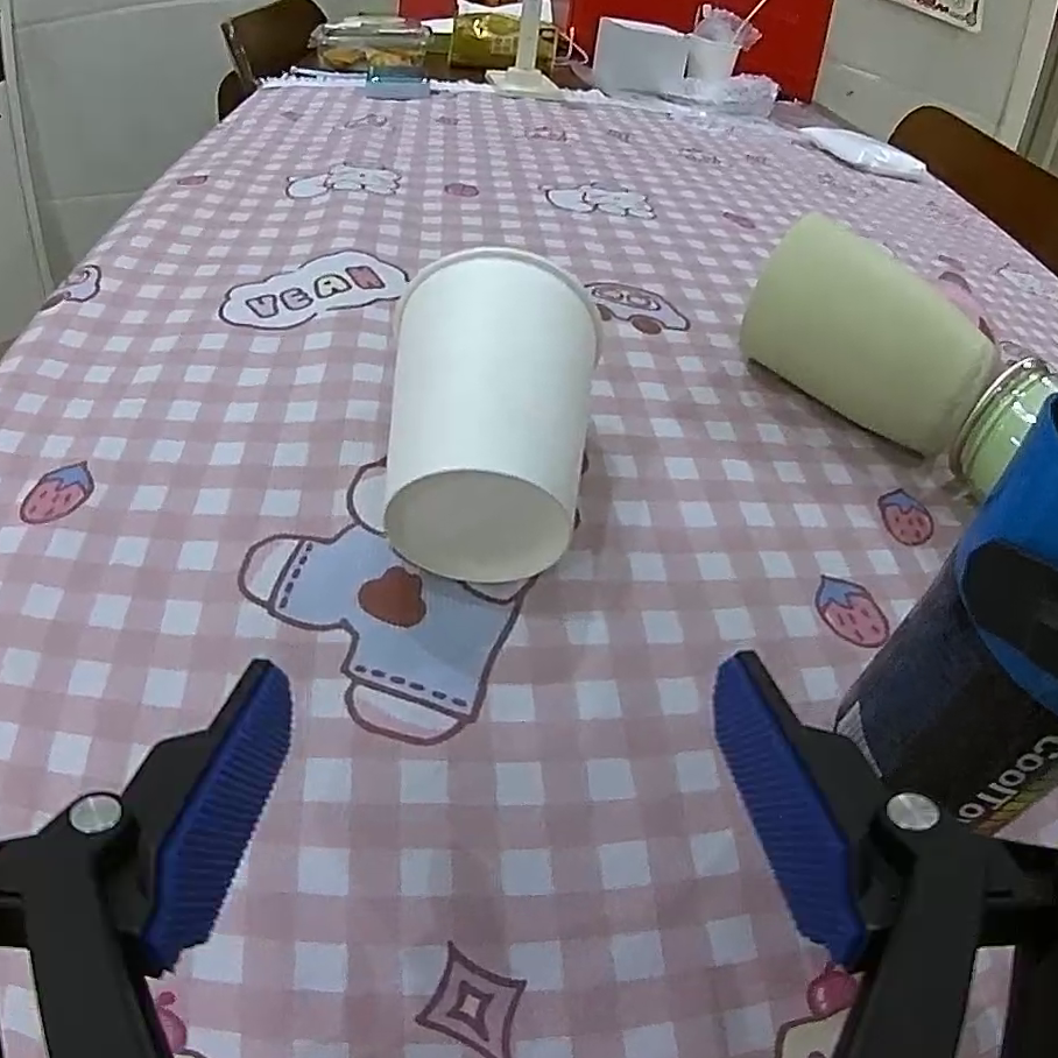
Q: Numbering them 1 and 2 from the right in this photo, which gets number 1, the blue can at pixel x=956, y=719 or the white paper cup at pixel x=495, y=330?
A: the blue can
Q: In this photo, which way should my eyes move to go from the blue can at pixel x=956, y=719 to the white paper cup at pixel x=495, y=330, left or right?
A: left
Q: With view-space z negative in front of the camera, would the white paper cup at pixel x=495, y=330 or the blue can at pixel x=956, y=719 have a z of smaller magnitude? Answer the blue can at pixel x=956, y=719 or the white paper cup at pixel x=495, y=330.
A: the blue can
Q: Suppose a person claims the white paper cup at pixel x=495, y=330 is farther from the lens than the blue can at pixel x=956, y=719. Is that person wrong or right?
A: right
